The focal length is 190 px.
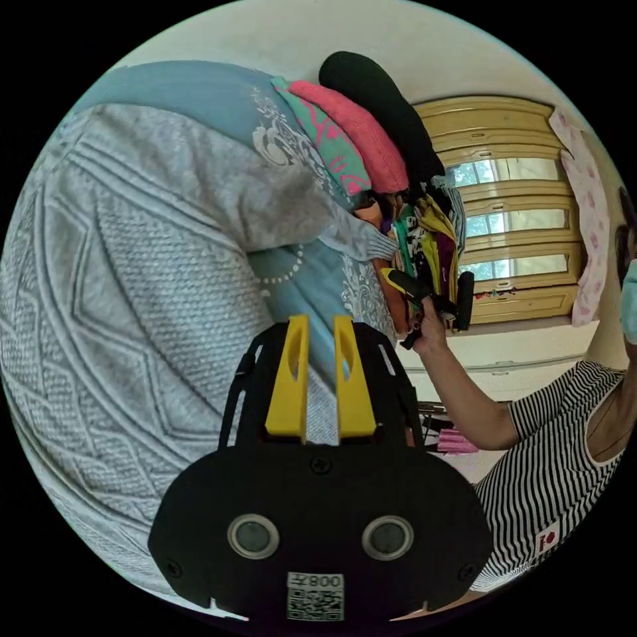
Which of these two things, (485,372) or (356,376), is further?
(485,372)

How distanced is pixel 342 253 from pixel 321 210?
97 mm

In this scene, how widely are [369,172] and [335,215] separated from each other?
16.3 centimetres

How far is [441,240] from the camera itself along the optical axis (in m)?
0.371

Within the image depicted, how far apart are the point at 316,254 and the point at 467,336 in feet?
5.573

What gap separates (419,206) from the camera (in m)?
0.488

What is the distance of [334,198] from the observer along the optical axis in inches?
14.15

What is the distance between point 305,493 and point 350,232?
42.2cm

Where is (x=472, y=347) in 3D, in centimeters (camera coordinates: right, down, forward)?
(141.6, 21.1, 140.8)

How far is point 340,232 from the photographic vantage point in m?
0.339

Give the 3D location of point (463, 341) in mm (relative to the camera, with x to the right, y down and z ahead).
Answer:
(1294, 151, 1406)

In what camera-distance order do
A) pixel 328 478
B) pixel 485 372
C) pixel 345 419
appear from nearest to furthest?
pixel 328 478
pixel 345 419
pixel 485 372

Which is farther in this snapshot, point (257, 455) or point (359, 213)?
point (359, 213)

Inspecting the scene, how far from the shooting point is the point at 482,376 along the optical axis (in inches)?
60.69

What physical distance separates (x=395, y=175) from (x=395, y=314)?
348 mm

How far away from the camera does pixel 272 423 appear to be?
6.3 cm

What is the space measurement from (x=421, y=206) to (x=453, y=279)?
0.912ft

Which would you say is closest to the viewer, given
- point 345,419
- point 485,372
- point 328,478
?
point 328,478

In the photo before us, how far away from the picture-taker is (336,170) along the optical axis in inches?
13.29

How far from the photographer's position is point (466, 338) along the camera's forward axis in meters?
1.375

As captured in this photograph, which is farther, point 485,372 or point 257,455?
point 485,372

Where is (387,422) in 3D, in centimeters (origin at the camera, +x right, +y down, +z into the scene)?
(2.6, 3.7, 6.4)

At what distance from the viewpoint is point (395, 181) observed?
0.333 metres
